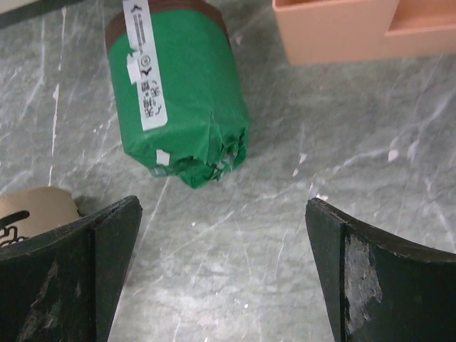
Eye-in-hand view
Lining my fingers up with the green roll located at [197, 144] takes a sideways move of 1 in left.
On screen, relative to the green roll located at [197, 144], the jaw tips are lower.
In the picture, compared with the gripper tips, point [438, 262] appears lower.
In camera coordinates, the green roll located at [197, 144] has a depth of 8 in.
